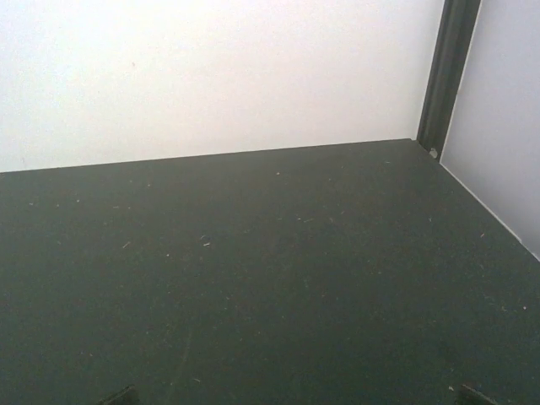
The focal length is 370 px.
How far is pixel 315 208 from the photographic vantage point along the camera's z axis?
1.197 ft

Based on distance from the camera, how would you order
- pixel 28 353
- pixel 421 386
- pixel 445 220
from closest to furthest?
pixel 421 386 < pixel 28 353 < pixel 445 220

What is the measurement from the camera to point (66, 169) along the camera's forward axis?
0.447 meters

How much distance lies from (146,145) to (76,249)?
193 millimetres

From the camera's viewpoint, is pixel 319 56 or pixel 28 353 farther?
pixel 319 56

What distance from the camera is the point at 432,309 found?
25.4 centimetres

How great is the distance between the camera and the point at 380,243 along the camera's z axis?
316mm

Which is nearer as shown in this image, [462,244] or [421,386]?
[421,386]

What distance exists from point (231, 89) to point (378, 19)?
193mm

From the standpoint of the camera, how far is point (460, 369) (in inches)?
8.49

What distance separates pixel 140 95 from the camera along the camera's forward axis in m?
0.444

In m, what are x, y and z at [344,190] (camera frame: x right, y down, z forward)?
(0.081, -0.013, 0.391)

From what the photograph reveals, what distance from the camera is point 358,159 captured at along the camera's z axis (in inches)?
17.66

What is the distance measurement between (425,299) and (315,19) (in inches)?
12.89

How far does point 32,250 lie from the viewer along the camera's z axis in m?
0.324

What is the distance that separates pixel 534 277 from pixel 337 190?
194 mm

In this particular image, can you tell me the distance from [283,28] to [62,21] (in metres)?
0.235

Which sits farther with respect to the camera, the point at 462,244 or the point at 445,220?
the point at 445,220

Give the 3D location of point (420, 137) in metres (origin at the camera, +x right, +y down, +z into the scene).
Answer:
(0.215, -0.093, 0.507)

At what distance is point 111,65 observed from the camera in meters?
0.422

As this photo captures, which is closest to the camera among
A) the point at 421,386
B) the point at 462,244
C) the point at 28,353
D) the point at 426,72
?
the point at 421,386

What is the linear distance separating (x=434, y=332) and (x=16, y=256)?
0.338m

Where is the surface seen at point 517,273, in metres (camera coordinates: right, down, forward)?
(0.198, 0.057, 0.278)
